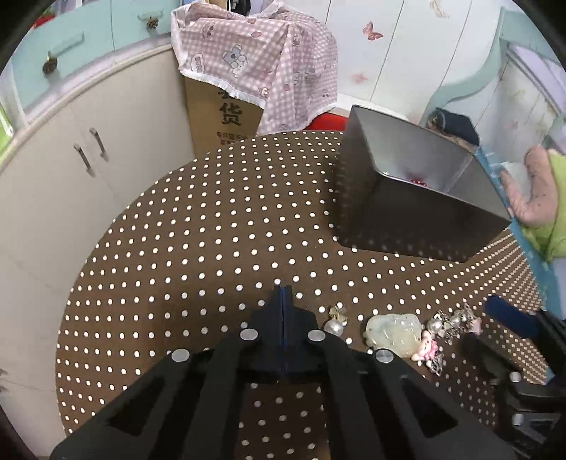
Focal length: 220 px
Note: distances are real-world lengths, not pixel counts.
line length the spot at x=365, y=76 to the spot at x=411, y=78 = 0.305 meters
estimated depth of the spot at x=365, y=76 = 1.040 meters
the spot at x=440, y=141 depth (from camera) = 0.154 meters
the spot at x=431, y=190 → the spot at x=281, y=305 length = 0.101 meters
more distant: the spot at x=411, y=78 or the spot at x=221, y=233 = the spot at x=411, y=78
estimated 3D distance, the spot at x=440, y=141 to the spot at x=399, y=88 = 1.366 meters
